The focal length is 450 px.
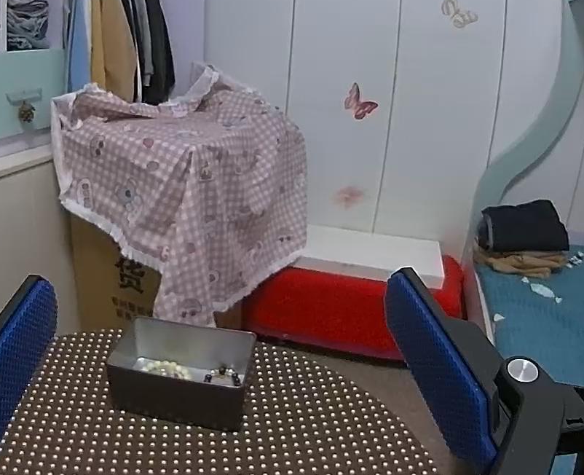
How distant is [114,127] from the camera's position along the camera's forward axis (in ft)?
3.777

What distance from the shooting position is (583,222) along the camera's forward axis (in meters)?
1.566

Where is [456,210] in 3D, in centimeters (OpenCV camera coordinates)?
(64.9, -8.7, 169.1)

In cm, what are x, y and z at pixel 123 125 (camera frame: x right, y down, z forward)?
(-47.7, -31.3, 118.7)

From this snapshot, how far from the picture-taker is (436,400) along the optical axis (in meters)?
0.103

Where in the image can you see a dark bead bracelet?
(225,373)

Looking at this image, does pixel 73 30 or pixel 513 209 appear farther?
pixel 513 209

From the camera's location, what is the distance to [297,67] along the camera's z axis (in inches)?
63.72

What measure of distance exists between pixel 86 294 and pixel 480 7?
5.510ft

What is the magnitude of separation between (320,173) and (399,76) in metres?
0.487

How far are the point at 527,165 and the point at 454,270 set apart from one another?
1.573ft

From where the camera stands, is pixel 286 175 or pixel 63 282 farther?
pixel 286 175

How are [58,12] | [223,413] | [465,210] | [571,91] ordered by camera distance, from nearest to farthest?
[223,413] → [58,12] → [571,91] → [465,210]

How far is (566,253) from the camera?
139.9cm

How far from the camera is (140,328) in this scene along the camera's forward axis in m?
0.501

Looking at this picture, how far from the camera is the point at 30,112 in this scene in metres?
1.084

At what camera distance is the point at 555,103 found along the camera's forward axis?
1.417 meters

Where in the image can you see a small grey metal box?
[178, 373]

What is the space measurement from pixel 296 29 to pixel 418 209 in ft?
2.737
